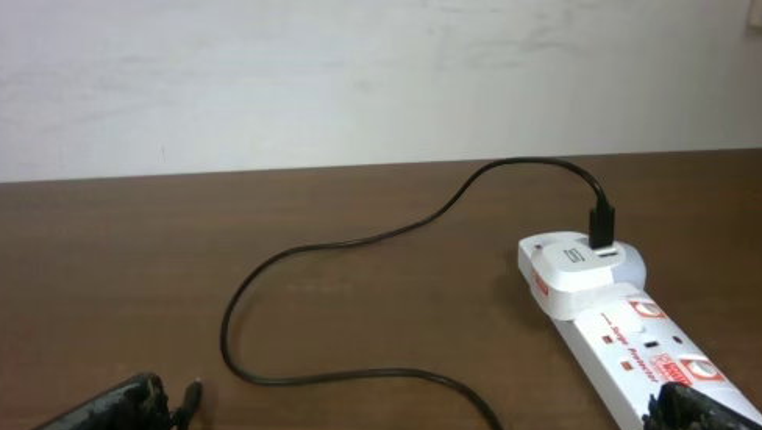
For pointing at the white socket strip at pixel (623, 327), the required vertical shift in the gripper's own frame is down.
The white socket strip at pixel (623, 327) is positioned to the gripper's right.
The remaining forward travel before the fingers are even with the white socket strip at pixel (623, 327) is 18.3 centimetres.
